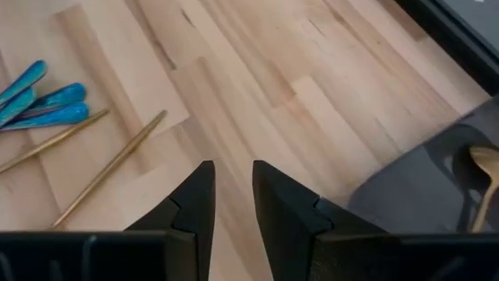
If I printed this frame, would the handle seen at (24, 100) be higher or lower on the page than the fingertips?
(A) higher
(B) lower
A
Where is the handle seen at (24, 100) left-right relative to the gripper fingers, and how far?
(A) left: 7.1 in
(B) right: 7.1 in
A
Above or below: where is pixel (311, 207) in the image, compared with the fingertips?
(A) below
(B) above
A
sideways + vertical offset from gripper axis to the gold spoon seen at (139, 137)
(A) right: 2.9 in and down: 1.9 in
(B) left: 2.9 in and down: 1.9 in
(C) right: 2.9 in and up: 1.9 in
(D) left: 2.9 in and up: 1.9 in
B
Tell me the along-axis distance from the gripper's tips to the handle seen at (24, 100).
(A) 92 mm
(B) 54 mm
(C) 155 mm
C
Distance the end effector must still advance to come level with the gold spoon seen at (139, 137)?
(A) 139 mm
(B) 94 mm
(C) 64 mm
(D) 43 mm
A
